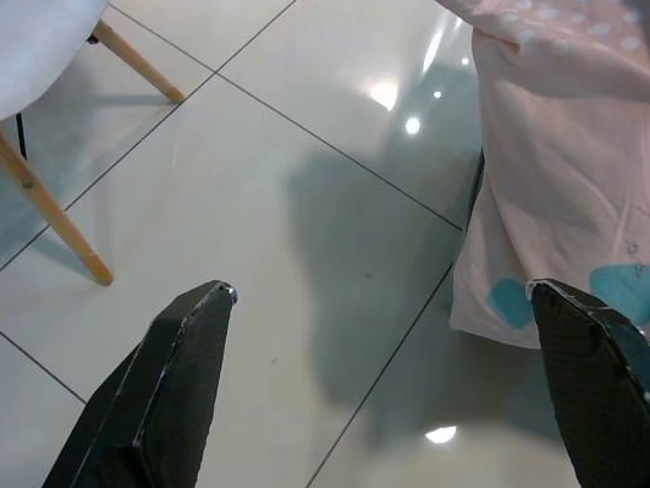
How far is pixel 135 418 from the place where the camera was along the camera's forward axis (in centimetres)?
7.0

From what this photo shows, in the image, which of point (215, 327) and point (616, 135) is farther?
point (616, 135)

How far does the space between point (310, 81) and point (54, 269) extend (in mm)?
586

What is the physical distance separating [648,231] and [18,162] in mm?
693

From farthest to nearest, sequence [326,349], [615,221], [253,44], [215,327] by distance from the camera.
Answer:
[253,44] > [326,349] > [615,221] > [215,327]

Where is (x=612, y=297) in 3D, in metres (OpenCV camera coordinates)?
(0.213, 0.039, 0.353)

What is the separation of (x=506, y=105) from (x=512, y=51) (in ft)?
0.145

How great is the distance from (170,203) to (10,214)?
0.877 feet

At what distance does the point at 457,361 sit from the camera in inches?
31.74

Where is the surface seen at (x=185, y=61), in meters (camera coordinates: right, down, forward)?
(-0.282, -0.371, 1.015)

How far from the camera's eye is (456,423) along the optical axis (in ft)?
2.532

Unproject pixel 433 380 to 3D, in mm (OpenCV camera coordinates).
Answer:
(176, 220, 792)

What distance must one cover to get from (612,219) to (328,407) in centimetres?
53.7

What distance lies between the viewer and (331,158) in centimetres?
93.6

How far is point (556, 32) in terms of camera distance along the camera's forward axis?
0.395 metres

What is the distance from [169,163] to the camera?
35.91 inches

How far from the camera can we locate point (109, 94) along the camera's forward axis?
0.962 m

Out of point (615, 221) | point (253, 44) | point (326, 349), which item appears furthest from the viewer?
point (253, 44)

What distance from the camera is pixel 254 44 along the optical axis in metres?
1.042

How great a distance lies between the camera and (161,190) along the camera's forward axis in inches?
35.04

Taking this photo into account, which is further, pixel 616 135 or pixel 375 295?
pixel 375 295

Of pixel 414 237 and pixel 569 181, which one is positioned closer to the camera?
pixel 569 181

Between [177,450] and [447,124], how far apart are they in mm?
960
